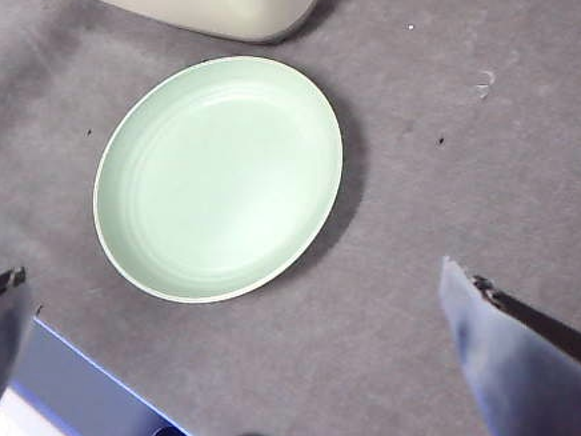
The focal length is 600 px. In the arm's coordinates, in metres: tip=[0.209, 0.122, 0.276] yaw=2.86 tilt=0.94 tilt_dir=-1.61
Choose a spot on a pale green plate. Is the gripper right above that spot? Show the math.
Pale green plate: at (221, 179)
Going straight down, the gripper lands at: (378, 432)
Offset right in the image ≈ -0.099 m
Offset up in the image ≈ 0.180 m
Image right, in the arm's axes = (cos(yaw), sin(yaw)) = (cos(2.86), sin(2.86)) = (-0.961, 0.278)
Image up, in the arm's axes = (-sin(yaw), cos(yaw)) = (-0.278, -0.961)
Move = offset right × image right + offset up × image up = -0.099 × (-0.961, 0.278) + 0.180 × (-0.278, -0.961) = (0.045, -0.201) m
Goal = tip + move = (0.209, 0.122) + (0.045, -0.201) = (0.254, -0.079) m
Distance to move = √(0.045² + (-0.201)²) = 0.206 m
Lined up (within 0.02 m)? 0.206 ≥ 0.02, so no
